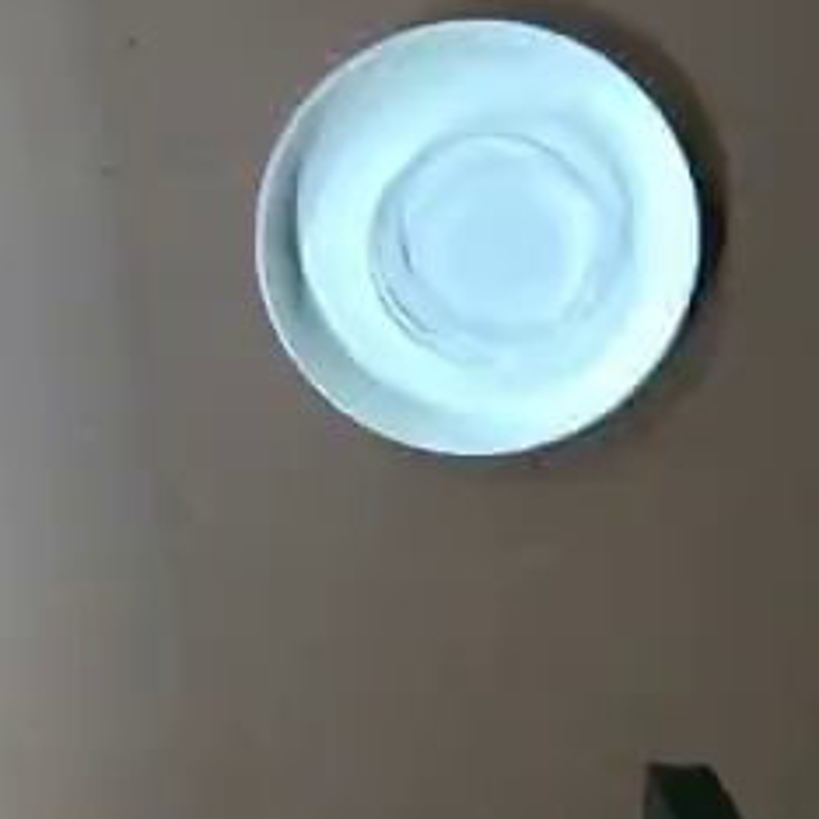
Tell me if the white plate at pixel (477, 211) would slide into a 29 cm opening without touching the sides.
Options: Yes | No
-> Yes
